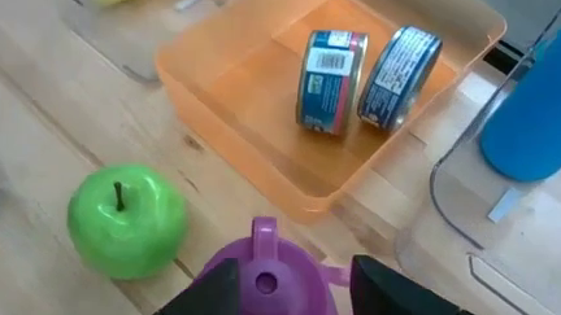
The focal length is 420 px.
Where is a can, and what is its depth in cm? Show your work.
Pixel: (336, 48)
Opposite edges: (318, 129), (340, 31)
Size in the image = √((340 - 318)² + (129 - 31)²) = 100 px
True size ≈ 7.7 cm
Distance from the camera = focal length × true size / size in the image = 420 × 7.7 / 100 = 32.3 cm
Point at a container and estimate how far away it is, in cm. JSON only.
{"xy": [549, 254], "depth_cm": 34.1}
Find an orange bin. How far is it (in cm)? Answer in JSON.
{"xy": [230, 62], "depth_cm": 40.6}
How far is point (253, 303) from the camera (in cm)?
12.3
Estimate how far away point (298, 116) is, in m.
0.35
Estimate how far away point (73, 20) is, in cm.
43.4
